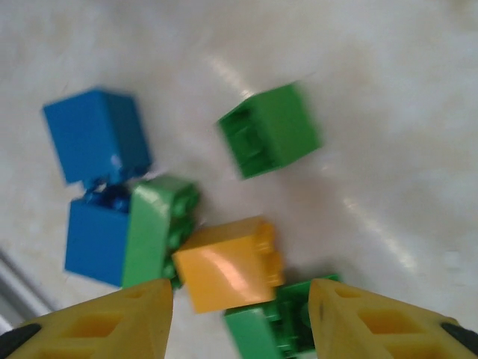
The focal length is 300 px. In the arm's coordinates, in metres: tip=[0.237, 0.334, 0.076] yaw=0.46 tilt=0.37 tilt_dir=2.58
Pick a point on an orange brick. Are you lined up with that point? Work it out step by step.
Orange brick: at (228, 263)
Where the gripper would land: (256, 252)
Offset right in the picture ≈ -0.012 m
Offset up in the picture ≈ -0.005 m
Picture right, in the arm's axes = (cos(yaw), sin(yaw)) = (cos(0.46), sin(0.46)) = (0.896, 0.444)
Picture up, in the arm's axes = (-sin(yaw), cos(yaw)) = (-0.444, 0.896)
Move = offset right × picture right + offset up × picture up = -0.012 × (0.896, 0.444) + (-0.005) × (-0.444, 0.896) = (-0.009, -0.010) m
Target = tip + move = (0.237, 0.334) + (-0.009, -0.010) = (0.228, 0.324) m
Length of the move = √((-0.009)² + (-0.010)²) = 0.013 m
Lined up (within 0.02 m)? 0.013 < 0.02, so yes
